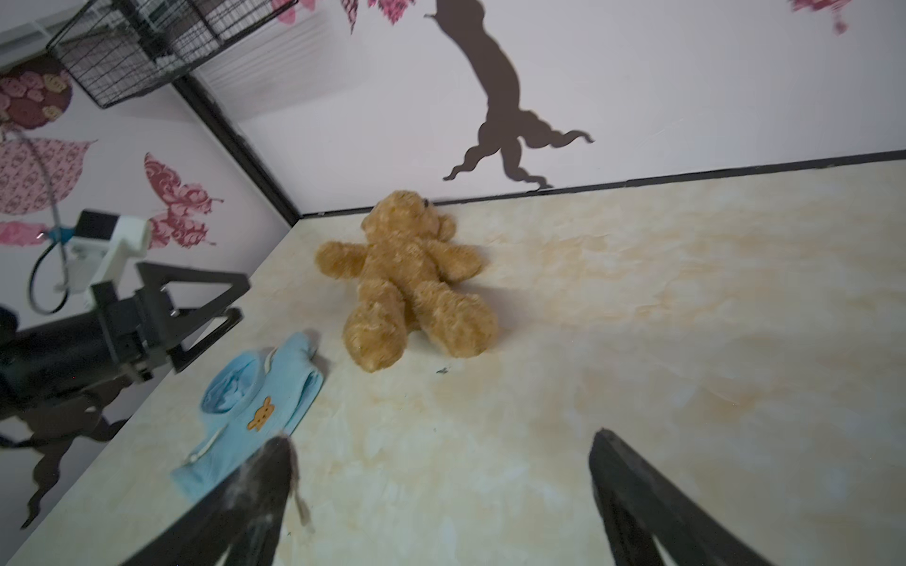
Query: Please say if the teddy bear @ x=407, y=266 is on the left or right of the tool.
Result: The teddy bear @ x=407, y=266 is positioned to the gripper's left.
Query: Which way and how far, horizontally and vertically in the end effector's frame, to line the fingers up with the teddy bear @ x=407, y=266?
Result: In the tool frame, pointing the fingers straight at the teddy bear @ x=407, y=266 calls for a shift of 3.5 cm to the left and 8.5 cm down.
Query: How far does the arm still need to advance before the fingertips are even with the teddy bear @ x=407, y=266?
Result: The remaining forward travel before the fingers are even with the teddy bear @ x=407, y=266 is 28.7 cm.
